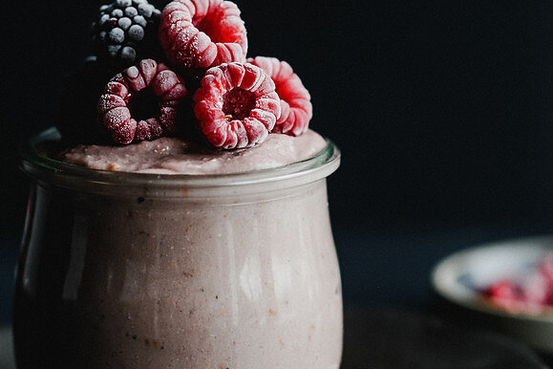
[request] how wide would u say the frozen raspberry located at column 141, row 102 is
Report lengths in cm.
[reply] roughly 1.9 cm
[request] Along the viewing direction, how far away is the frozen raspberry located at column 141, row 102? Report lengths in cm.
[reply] It's 39.1 cm away.
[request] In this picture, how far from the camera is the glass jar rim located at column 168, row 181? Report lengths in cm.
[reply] Close to 37.5 cm.
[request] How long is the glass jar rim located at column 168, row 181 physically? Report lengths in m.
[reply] About 0.074 m, I think.
